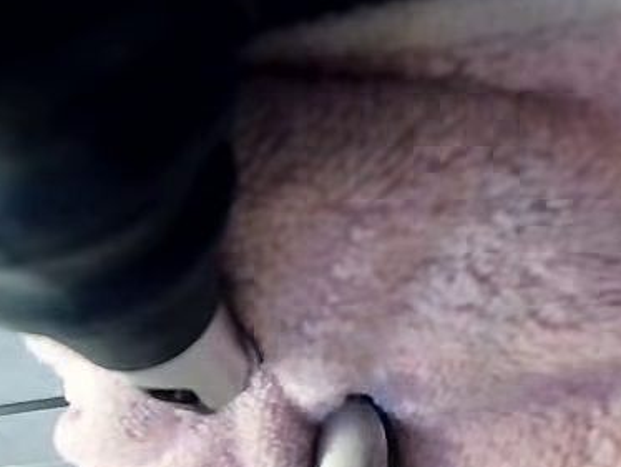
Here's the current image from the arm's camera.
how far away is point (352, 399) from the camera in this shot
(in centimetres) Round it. 10 centimetres.
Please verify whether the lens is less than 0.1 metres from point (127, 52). Yes.
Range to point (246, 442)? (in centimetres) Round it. 11 centimetres.
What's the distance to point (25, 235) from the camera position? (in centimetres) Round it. 7 centimetres.
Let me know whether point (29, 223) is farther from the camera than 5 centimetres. Yes.
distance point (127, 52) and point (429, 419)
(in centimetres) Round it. 8 centimetres.
